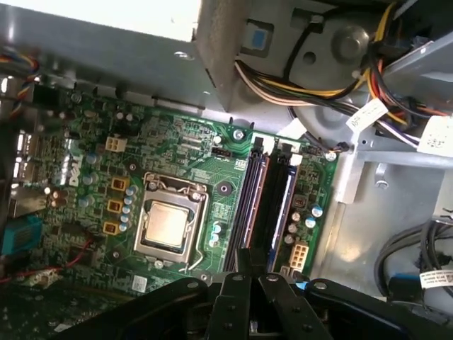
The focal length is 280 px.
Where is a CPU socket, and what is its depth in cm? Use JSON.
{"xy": [175, 202], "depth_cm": 21.9}
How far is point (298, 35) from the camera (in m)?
0.216
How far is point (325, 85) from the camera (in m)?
0.218
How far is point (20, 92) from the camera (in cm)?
18.8
